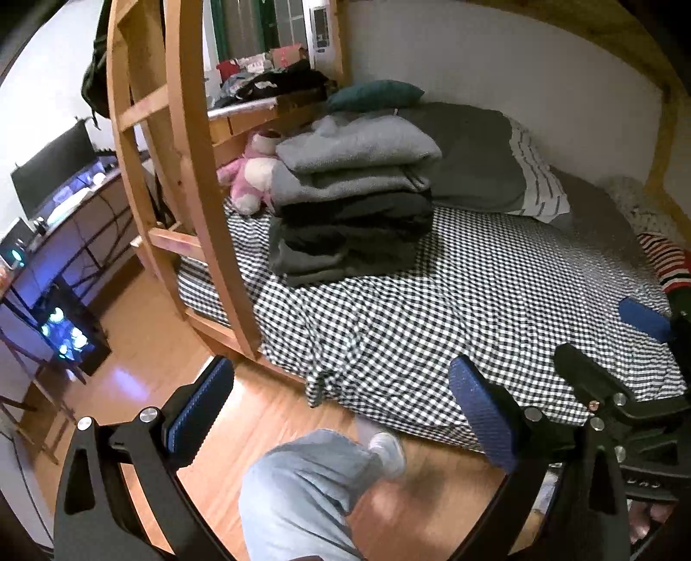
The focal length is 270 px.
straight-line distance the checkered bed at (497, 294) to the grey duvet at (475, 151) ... 22 inches
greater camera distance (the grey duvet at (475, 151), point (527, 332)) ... the grey duvet at (475, 151)
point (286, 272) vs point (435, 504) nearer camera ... point (286, 272)
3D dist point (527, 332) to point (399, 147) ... 15 inches
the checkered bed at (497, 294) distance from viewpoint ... 18 inches
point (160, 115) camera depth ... 16 inches
